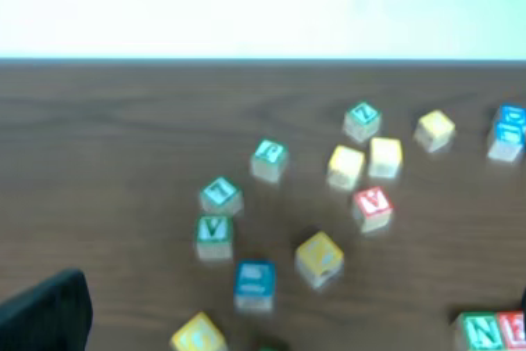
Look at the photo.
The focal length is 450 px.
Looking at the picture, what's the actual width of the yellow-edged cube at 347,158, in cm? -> 3.4 cm
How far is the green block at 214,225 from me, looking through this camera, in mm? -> 408 mm
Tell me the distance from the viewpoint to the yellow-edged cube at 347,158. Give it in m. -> 0.465 m
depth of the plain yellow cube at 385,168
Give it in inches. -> 18.7 in
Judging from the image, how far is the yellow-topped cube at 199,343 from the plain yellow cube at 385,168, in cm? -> 24.6 cm
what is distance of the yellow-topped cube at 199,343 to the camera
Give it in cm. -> 34.2 cm
